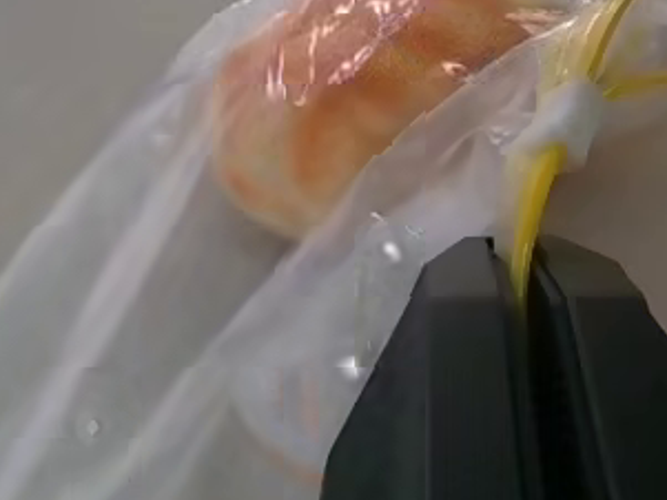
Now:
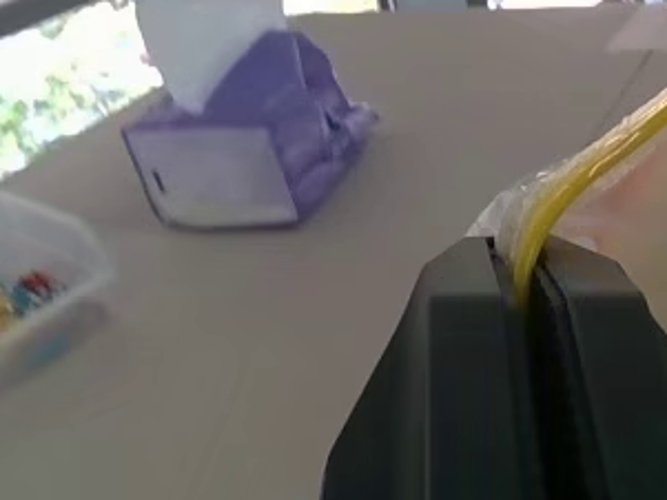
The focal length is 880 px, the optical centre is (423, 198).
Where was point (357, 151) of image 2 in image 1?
out of view
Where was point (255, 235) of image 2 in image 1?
out of view
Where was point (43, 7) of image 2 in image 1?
out of view
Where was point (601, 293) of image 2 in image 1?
on the gripper
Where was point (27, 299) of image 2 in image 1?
out of view
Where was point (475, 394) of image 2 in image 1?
on the gripper
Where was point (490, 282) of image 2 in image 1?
on the gripper
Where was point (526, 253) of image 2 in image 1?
on the gripper
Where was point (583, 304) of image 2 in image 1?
on the gripper
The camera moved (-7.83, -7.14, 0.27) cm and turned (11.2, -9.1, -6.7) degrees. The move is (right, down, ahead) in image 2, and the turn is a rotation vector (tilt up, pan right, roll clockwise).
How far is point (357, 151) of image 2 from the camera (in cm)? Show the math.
In image 1: out of view, so can't triangulate
Depth by eye ≈ 50.5 cm
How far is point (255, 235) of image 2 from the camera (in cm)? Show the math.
In image 1: out of view, so can't triangulate
Depth by eye ≈ 45.6 cm
